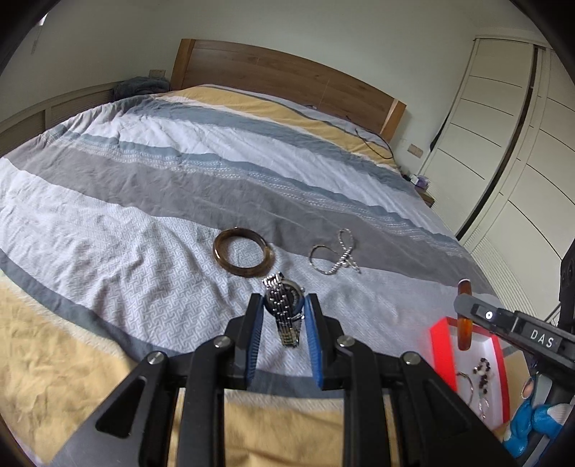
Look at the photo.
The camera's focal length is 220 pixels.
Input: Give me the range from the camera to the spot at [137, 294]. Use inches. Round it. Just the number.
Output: 7
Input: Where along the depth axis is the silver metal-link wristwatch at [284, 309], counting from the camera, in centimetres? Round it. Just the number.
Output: 12
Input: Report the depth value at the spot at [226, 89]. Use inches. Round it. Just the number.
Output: 42
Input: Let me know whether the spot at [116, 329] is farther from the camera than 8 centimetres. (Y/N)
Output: Y
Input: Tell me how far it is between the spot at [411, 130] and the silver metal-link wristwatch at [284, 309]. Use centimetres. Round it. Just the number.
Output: 205
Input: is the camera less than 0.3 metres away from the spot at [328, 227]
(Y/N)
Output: N
